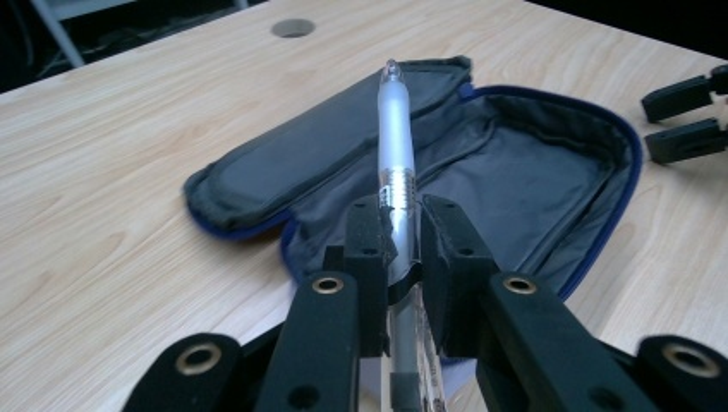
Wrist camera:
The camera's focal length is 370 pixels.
- How far does the pen at (395, 146) lie from the point of view of this shot, in metres?
- 0.126m.
- How far does the spot at pixel (649, 179) lie from the point of view of this shot, in metres?
- 0.263m.
- How far does the case at (481, 172) lie from the point of view of this shot, in metres?
- 0.258m.
- How far does the spot at pixel (239, 266) lie from the point of view of this shot, in metres?
- 0.222m.
- How far does the spot at pixel (596, 272) lie from the point of view of this shot, in metres?
- 0.216m.
